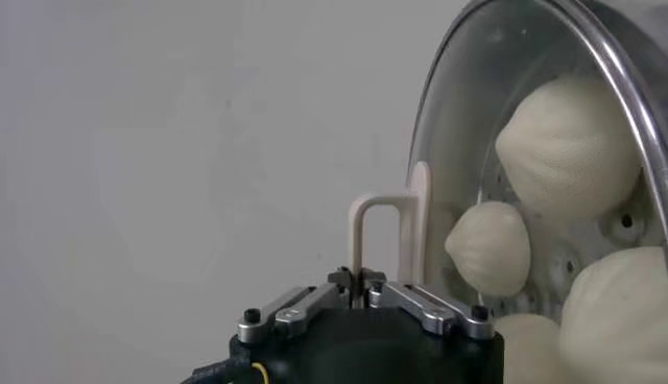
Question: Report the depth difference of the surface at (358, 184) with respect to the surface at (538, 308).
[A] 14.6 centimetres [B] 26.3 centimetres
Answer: [B] 26.3 centimetres

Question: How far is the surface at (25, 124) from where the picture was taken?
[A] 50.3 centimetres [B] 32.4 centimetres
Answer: [A] 50.3 centimetres

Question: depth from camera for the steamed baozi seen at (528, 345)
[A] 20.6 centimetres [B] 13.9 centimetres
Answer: [A] 20.6 centimetres

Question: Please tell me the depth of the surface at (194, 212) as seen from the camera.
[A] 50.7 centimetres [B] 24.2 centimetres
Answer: [A] 50.7 centimetres

